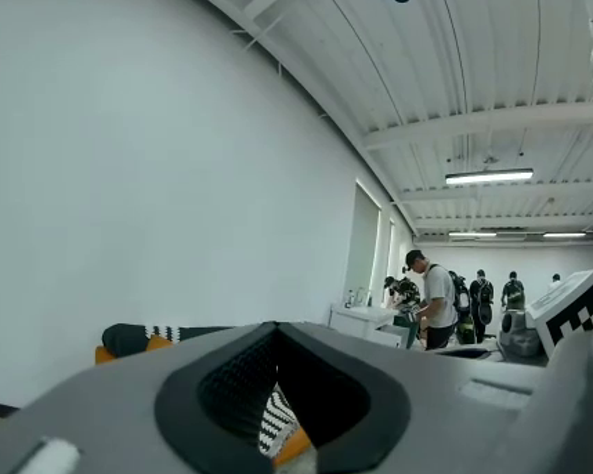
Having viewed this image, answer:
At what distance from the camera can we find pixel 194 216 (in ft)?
3.390

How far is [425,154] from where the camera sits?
8.173 ft

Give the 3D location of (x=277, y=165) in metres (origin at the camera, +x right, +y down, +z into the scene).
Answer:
(-0.143, -0.546, 1.510)

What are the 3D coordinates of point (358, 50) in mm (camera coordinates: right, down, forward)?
(537, -1496, 1294)

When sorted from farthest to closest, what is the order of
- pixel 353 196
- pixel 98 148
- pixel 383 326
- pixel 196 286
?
pixel 353 196 → pixel 383 326 → pixel 196 286 → pixel 98 148

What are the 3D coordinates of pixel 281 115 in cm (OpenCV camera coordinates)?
(-11.2, -99.3, 153.0)

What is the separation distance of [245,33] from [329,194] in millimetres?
1635

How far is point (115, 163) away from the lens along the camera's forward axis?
0.700 meters

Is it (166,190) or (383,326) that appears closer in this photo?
(166,190)

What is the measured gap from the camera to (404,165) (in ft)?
9.453

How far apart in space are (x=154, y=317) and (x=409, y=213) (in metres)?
5.046

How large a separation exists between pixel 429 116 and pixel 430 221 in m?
3.305

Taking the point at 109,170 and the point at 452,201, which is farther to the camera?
the point at 452,201

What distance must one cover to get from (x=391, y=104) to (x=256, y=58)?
1.396 meters

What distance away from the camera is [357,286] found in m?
3.096

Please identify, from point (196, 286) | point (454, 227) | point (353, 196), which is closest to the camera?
point (196, 286)

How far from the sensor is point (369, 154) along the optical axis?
2.488 meters

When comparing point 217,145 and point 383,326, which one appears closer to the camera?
point 217,145

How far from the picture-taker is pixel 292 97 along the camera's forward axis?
163.2 centimetres

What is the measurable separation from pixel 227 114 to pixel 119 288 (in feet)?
3.818

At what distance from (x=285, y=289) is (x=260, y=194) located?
2.485 feet

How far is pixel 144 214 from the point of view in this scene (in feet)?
2.721

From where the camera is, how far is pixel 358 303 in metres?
2.436
